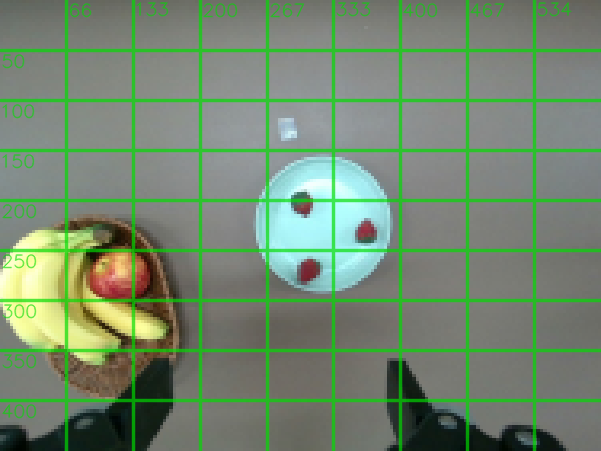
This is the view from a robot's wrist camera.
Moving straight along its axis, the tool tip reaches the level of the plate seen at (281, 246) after 38.3 centimetres.
